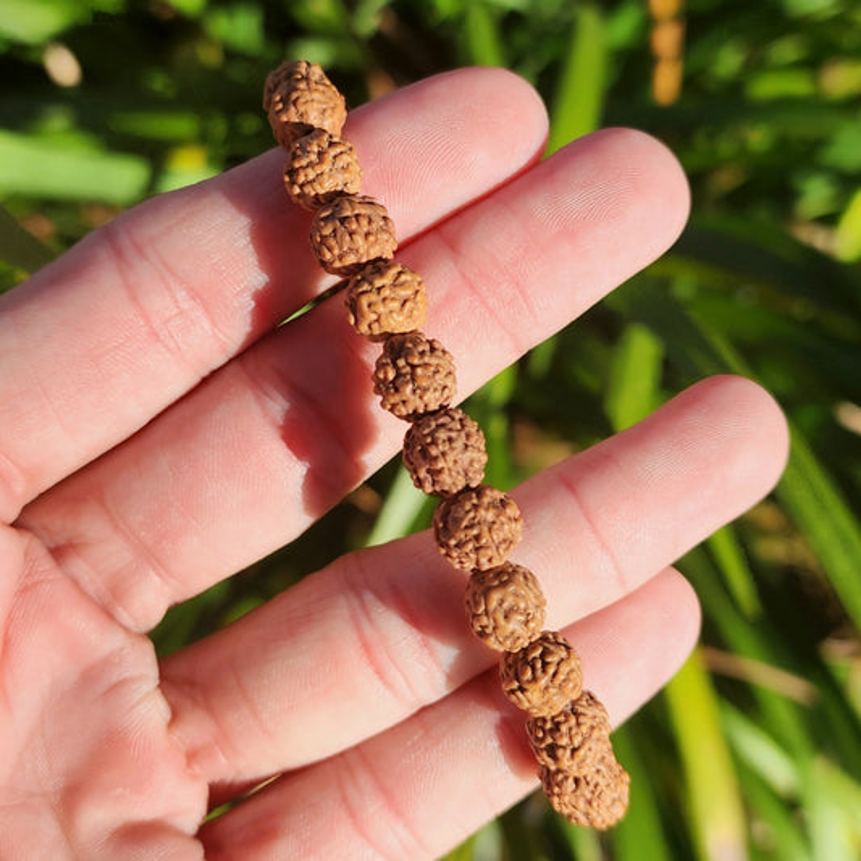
Give an estimate of the overall length of the beaded bracelet located at x=445, y=448. Reply in plain English. -> The true length of the beaded bracelet located at x=445, y=448, not its pixel size, is 84 millimeters.
Could you tell me the width of the beaded bracelet located at x=445, y=448? Reply in plain English. -> The breadth of the beaded bracelet located at x=445, y=448 is about 8 millimeters.
If you stretched a string from the textured bead located at x=590, y=790 straight to the brown bead located at x=445, y=453, how long would it be? Reply in plain English. -> The real-world distance between the textured bead located at x=590, y=790 and the brown bead located at x=445, y=453 is approximately 37 millimeters.
Depth to the textured bead located at x=590, y=790, please. Reply in plain English. -> From the lens, the textured bead located at x=590, y=790 is about 138 millimeters away.
